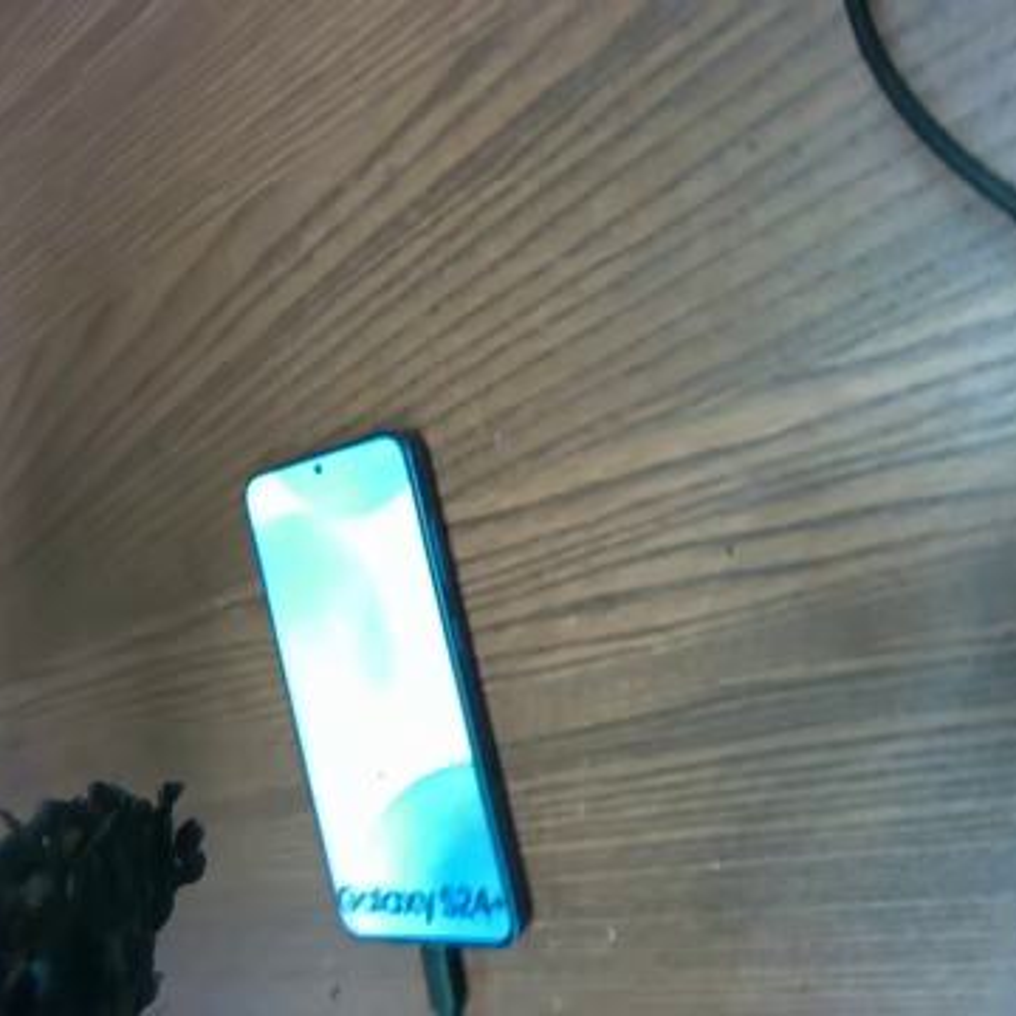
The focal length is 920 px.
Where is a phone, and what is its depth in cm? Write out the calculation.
Location: (351, 534)
Endpoints: (329, 449), (440, 945)
Size in the image = sqrt((440 - 329)^2 + (945 - 449)^2) = 508 px
Actual size ≈ 15.9 cm
Depth = focal length * actual size / size in the image = 920 * 15.9 / 508 = 28.8 cm
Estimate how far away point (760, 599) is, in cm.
23.4
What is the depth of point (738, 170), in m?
0.226
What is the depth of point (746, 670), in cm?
23.8
